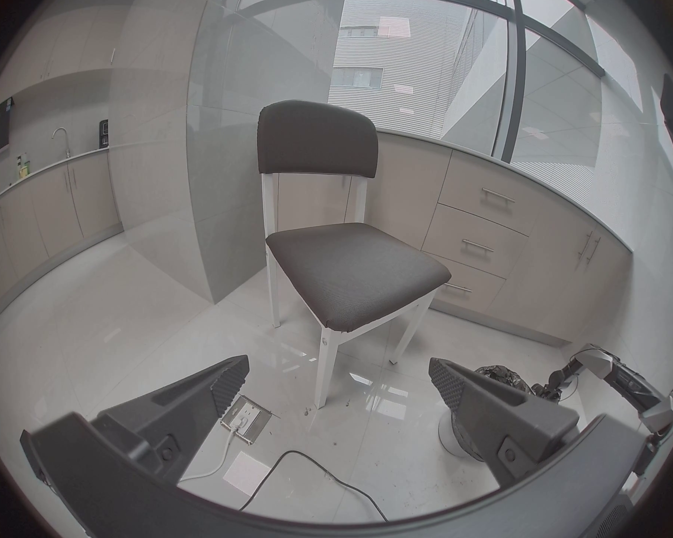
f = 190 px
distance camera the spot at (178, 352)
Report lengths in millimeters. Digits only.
563
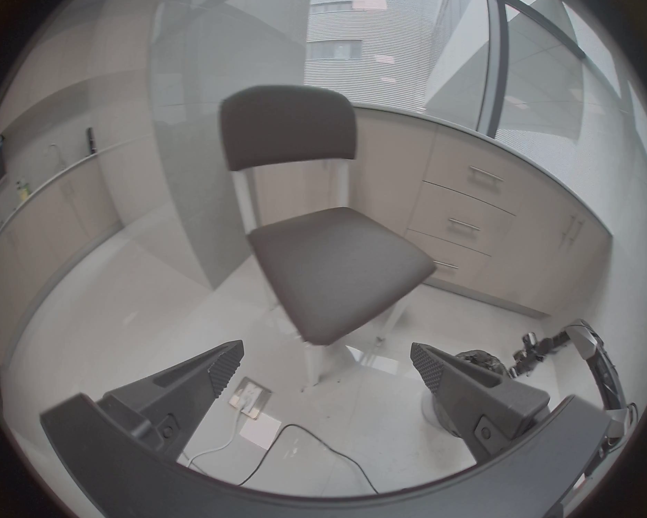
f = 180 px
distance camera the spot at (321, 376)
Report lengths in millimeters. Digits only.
583
